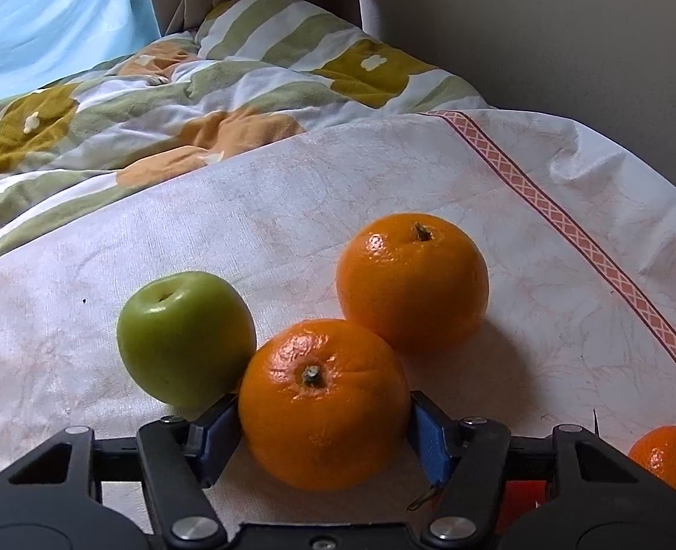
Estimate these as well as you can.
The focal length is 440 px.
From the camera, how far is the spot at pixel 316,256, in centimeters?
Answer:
about 22.1 cm
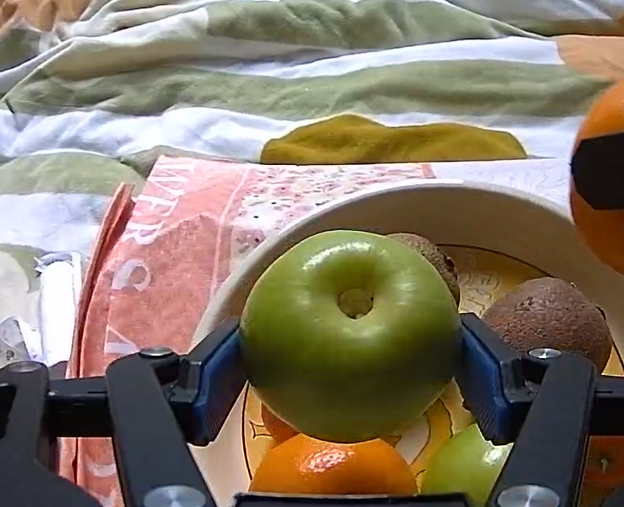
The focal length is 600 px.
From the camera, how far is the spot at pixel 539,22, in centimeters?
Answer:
about 65.3 cm
